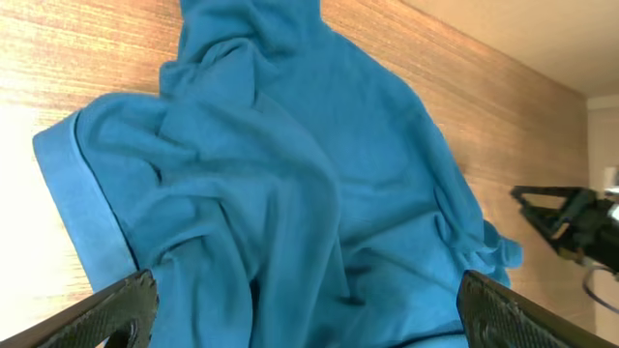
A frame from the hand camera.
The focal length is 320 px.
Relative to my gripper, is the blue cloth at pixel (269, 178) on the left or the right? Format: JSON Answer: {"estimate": "left"}
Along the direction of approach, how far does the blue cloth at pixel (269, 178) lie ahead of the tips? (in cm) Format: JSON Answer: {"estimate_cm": 19}
